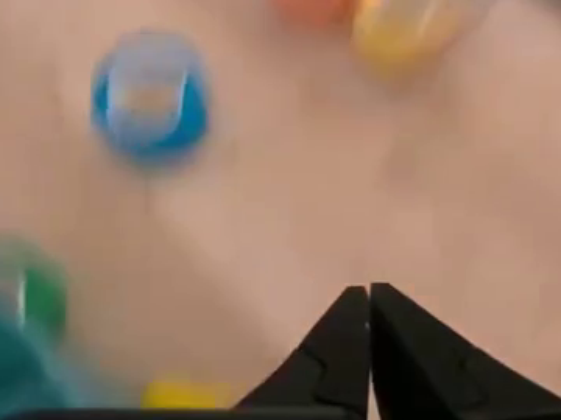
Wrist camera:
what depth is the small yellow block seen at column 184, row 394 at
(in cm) It's roughly 23.3 centimetres from the lens.
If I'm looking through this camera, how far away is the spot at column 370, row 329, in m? It's roughly 0.082 metres from the lens.
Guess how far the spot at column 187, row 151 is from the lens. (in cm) Looks like 29.3 centimetres.
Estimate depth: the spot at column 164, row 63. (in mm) It's 307 millimetres away.
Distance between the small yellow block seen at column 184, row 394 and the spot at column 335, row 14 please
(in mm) About 239 millimetres, straight-line.
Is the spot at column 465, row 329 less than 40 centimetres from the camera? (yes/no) Yes
